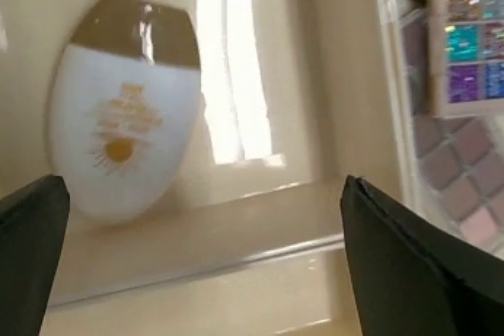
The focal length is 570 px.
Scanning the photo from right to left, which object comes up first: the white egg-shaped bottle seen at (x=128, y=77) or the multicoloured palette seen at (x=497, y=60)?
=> the multicoloured palette
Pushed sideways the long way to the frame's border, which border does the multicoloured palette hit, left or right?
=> left
